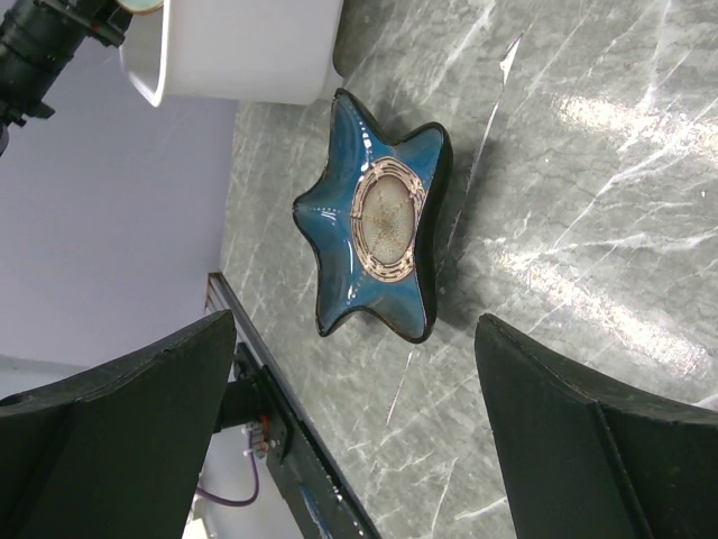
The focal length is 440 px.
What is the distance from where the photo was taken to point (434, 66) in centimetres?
33.2

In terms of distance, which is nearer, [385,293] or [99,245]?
[385,293]

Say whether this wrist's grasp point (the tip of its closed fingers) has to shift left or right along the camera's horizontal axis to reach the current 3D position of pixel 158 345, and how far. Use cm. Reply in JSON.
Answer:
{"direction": "left", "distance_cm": 4.7}

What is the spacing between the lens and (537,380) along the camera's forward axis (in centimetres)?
9.1

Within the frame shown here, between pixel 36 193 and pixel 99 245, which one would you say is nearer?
pixel 36 193

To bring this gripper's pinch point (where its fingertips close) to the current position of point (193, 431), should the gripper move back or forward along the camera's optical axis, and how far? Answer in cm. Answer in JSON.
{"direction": "back", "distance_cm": 3.4}

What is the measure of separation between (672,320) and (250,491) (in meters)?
0.702

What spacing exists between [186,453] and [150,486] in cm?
1.8

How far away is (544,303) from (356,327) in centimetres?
21.3

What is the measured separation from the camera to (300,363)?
54.7 centimetres

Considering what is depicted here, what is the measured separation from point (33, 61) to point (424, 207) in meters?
0.419

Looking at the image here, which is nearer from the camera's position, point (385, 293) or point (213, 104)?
point (385, 293)

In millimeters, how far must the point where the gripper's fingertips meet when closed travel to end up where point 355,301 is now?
245

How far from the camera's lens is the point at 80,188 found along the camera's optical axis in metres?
0.664

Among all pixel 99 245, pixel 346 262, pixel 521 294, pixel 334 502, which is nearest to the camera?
pixel 521 294

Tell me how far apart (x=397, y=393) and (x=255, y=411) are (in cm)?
30.7

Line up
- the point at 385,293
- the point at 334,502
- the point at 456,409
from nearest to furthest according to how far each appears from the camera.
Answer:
the point at 456,409, the point at 385,293, the point at 334,502

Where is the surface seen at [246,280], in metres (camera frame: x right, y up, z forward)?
(-0.189, -0.021, 0.690)

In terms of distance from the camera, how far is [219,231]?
2.661 feet

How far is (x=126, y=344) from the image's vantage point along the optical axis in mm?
822

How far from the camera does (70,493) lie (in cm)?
6.9

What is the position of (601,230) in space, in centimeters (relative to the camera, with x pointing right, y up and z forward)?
(12.6, 1.9, 23.6)

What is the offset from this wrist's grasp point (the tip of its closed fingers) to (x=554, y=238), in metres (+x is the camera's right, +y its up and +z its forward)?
(0.116, 0.035, 0.109)

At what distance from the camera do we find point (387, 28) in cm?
37.6

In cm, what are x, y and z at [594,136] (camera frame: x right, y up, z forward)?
(12.3, 7.0, 23.6)

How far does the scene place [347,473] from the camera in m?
0.467

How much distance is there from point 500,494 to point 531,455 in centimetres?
23.9
